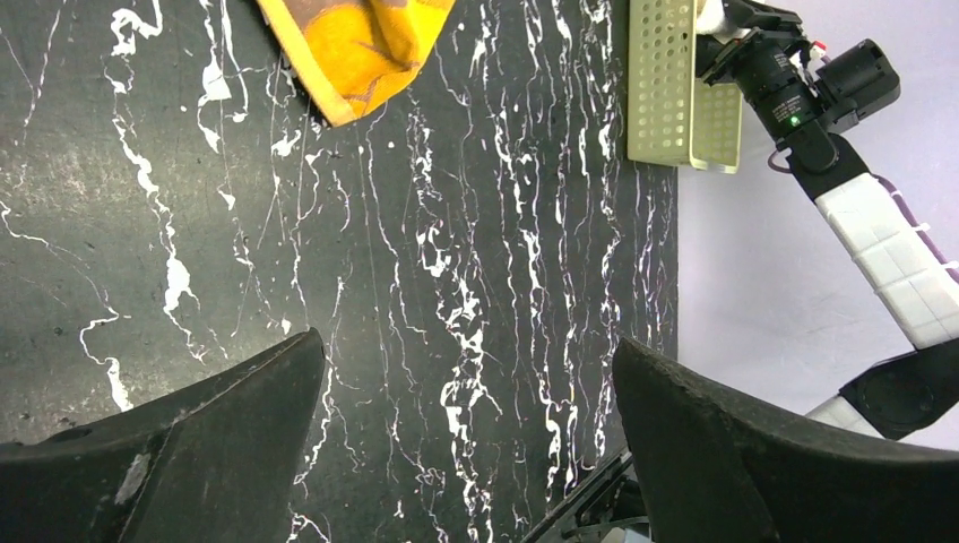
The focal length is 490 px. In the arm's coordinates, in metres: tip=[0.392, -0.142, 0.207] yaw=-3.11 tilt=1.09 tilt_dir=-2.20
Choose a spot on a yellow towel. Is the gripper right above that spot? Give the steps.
Yellow towel: at (357, 42)
Where the gripper would land: (215, 290)
Offset right in the picture: about 0.089 m
Offset up in the picture: about 0.153 m
Picture right, in the arm's axes = (cos(yaw), sin(yaw)) = (cos(-3.11), sin(-3.11)) = (-1.000, -0.032)
Picture up, in the arm's axes = (-sin(yaw), cos(yaw)) = (0.032, -1.000)
Move = offset right * picture right + offset up * picture up = 0.089 * (-1.000, -0.032) + 0.153 * (0.032, -1.000) = (-0.084, -0.156) m
New position = tip + move = (0.392, -0.142) + (-0.084, -0.156) = (0.308, -0.298) m
Distance to move = sqrt((-0.084)^2 + (-0.156)^2) = 0.177 m
Lined up (within 0.02 m)? 0.177 >= 0.02, so no
